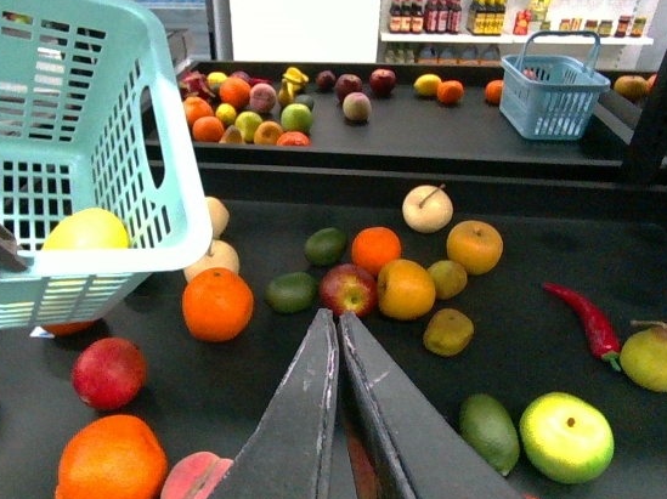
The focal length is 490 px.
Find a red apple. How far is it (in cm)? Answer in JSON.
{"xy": [348, 288], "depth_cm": 66.9}
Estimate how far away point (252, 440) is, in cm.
6.4
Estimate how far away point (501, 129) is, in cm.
147.4
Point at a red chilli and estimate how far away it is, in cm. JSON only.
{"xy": [584, 316], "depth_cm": 67.7}
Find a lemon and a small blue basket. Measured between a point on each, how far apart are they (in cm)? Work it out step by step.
Lemon: pixel (88, 230), depth ≈ 40.8 cm
Small blue basket: pixel (548, 98), depth ≈ 134.1 cm
Offset in the image plane ≈ 95.2 cm
Depth offset = 134.1 − 40.8 = 93.3 cm
Straight-line distance = √(offset in the image plane² + depth offset²) = √(95.2² + 93.3²) = 133.3 cm
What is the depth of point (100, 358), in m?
0.546
